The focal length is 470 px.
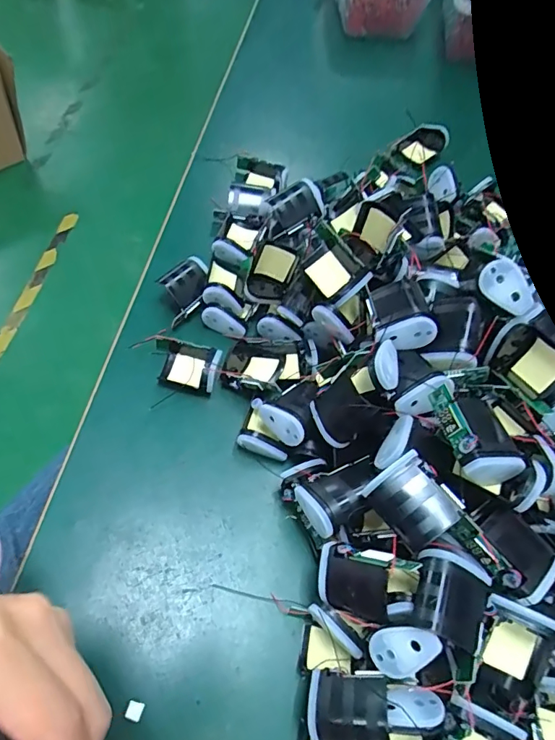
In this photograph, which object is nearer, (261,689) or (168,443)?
(261,689)

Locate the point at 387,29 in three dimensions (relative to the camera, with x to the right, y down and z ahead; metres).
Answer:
(0.127, -0.404, 0.652)

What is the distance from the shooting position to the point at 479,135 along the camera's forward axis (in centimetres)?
65.9

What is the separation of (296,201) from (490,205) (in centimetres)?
18.1

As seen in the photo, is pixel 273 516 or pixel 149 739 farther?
pixel 273 516

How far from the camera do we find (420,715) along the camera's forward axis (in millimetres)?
212

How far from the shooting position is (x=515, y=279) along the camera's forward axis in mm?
306

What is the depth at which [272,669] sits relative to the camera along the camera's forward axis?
0.830 feet

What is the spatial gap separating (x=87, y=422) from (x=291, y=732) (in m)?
0.233

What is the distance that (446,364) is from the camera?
11.96 inches

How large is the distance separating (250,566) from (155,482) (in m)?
0.086

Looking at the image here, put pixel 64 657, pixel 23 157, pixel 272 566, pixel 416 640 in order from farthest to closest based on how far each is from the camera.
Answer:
1. pixel 23 157
2. pixel 272 566
3. pixel 416 640
4. pixel 64 657

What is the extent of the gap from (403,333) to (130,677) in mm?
260

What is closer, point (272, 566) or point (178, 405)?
point (272, 566)

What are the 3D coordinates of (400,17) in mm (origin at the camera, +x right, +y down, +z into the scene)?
(142, -417, 654)

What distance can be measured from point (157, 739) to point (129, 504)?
136mm

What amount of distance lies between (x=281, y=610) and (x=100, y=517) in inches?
5.16

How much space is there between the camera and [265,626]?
267mm

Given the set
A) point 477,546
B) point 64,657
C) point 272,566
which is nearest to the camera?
point 64,657

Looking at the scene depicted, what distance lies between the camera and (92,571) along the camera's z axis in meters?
0.268

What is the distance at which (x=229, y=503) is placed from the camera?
30.9cm

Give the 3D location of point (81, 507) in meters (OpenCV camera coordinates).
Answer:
(-0.131, 0.093, 0.291)

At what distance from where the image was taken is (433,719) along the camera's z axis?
0.211 metres
